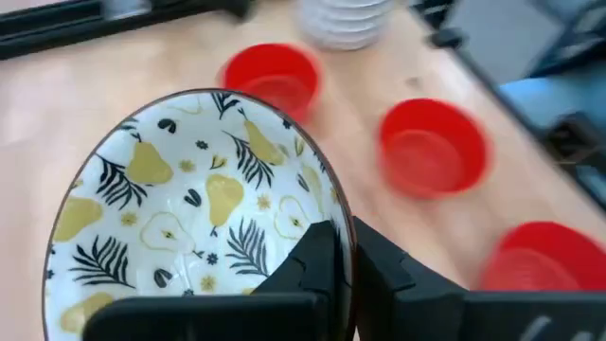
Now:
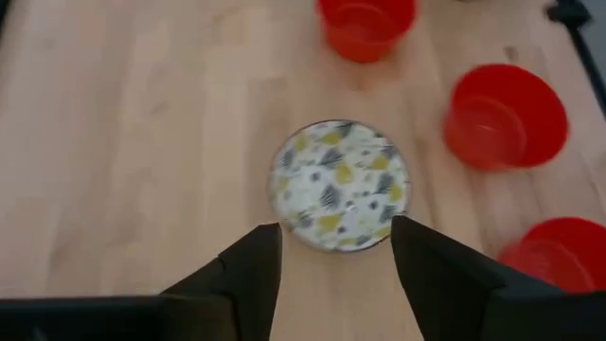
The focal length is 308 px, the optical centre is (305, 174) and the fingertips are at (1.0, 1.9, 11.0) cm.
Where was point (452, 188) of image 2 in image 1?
[410, 225]
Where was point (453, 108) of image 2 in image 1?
[383, 149]
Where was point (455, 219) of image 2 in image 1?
[423, 251]
